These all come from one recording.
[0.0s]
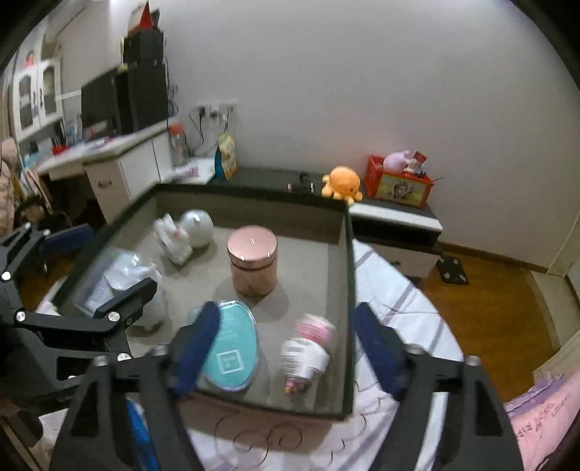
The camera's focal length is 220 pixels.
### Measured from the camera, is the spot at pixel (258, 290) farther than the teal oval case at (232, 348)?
Yes.

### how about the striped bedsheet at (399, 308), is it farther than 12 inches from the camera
No.

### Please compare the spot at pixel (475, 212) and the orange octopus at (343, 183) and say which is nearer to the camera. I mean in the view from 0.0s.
The orange octopus at (343, 183).

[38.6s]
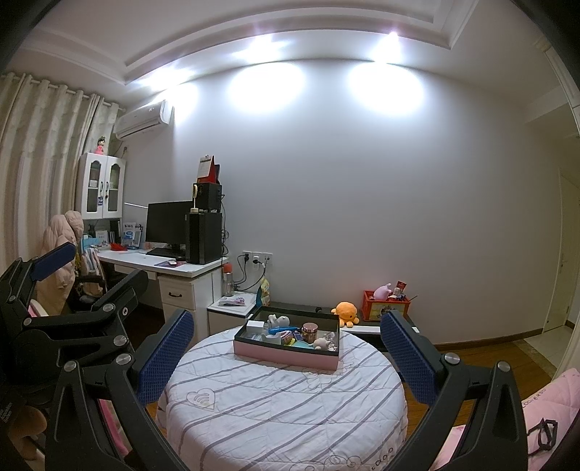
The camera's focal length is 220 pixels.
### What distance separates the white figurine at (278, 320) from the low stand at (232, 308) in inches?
Around 34.5 inches.

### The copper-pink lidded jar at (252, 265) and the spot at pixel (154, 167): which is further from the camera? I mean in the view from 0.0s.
The spot at pixel (154, 167).

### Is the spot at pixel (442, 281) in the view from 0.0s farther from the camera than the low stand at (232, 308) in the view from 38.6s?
No.

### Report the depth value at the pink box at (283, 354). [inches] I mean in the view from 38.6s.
Around 20.3 inches.

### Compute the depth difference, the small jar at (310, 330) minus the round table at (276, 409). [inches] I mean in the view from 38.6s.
Around 10.1 inches.

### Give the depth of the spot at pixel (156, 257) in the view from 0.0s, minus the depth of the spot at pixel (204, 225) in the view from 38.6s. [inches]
-48.0 inches.

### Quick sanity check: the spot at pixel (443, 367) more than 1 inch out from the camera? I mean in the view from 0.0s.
Yes.

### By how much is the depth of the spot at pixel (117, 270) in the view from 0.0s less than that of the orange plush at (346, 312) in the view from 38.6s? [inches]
46.8 inches.

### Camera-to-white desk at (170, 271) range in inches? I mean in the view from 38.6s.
Around 50.9 inches.

